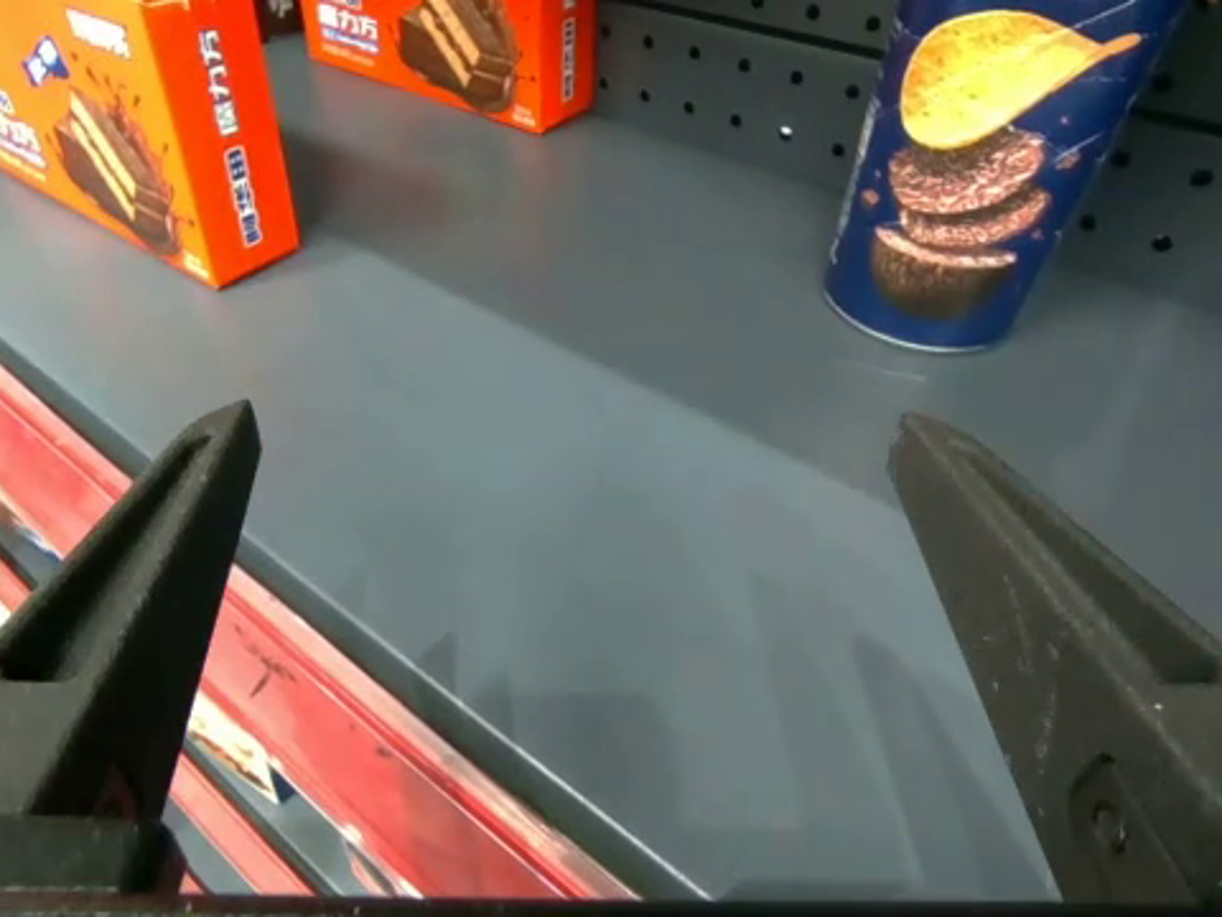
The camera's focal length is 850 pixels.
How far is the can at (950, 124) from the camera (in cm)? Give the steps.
Physical size ≈ 7.2 cm
Endpoints: (879, 85), (1080, 196)
Size in pixels = √((1080 − 879)² + (196 − 85)²) = 230 px
Distance = focal length × physical size ÷ size in pixels = 850 × 7.2 ÷ 230 = 26.6 cm
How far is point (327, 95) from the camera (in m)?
0.457
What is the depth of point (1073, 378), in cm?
29.8
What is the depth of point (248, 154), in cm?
30.5
